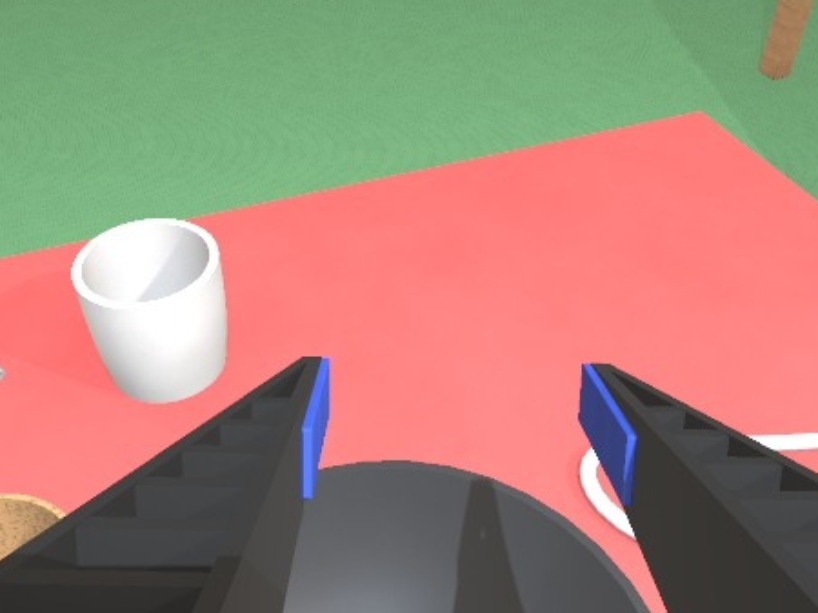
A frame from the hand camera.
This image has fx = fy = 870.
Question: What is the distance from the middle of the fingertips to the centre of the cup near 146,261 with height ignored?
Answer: 169 millimeters

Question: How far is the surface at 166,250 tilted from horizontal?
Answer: 89 deg

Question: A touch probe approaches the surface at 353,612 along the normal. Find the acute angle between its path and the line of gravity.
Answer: 37 deg

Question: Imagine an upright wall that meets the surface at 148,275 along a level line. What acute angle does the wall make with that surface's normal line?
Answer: 87 deg

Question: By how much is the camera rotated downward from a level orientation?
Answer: 42 deg

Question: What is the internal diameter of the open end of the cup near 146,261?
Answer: 44 millimeters

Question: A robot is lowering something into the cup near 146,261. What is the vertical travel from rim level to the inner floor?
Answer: 43 millimeters

